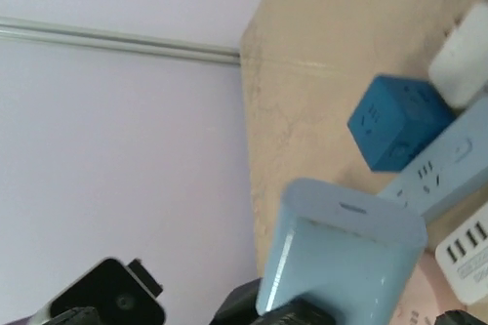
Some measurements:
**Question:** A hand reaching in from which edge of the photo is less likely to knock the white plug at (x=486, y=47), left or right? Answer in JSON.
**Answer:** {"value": "left"}

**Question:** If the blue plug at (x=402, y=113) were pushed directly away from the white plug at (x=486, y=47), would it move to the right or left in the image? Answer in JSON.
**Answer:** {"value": "left"}

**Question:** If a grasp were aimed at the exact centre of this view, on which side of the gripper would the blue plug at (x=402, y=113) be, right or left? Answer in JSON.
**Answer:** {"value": "right"}

